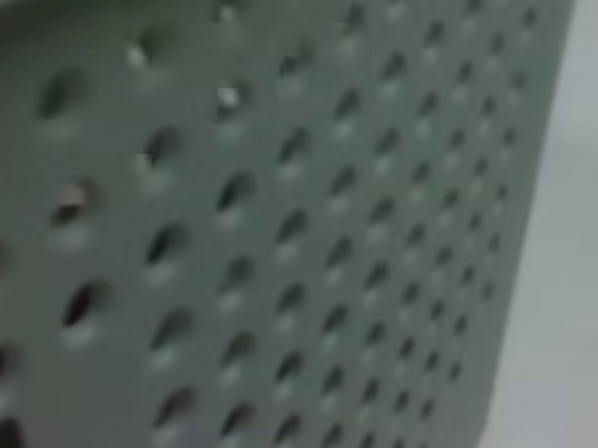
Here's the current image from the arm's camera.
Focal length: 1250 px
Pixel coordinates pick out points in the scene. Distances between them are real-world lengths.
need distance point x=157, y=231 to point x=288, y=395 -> approximately 1.7 inches
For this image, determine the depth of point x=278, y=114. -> approximately 4.9 inches
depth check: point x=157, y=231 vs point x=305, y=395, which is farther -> point x=305, y=395
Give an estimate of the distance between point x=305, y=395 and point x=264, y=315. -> approximately 0.8 inches
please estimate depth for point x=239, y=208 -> approximately 4.9 inches
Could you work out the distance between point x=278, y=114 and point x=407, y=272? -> approximately 2.0 inches
